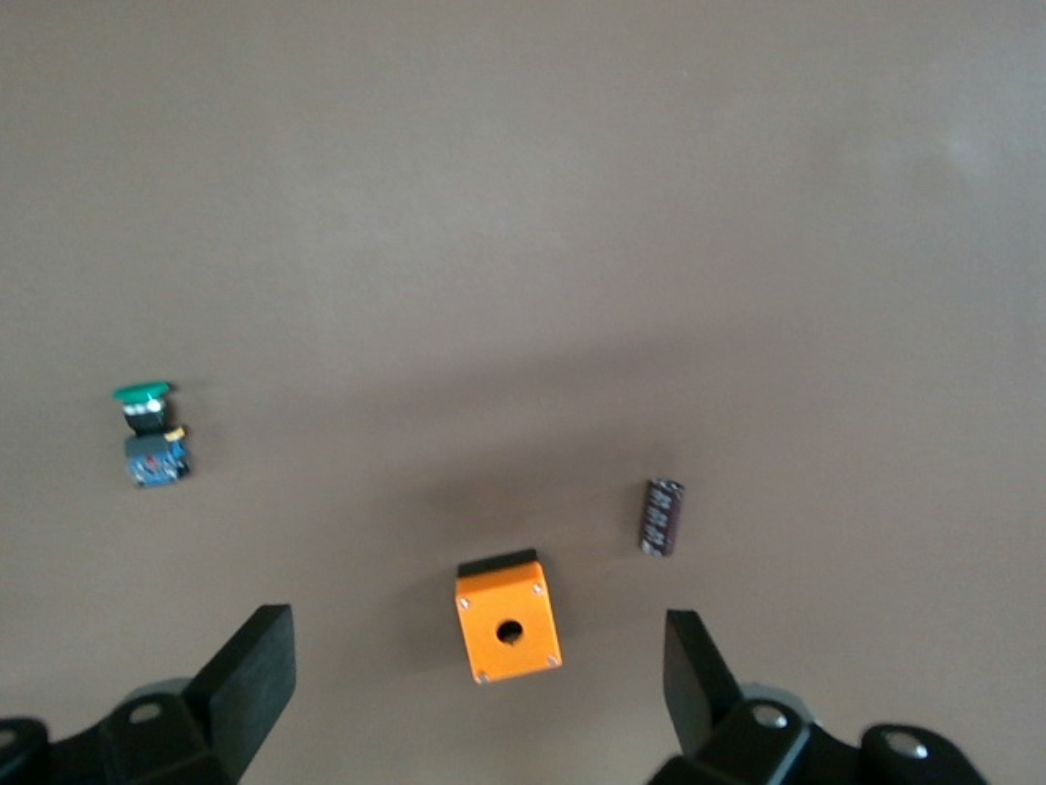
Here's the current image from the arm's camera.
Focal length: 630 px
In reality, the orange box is 0.07 m wide.
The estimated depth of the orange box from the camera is 0.50 m.
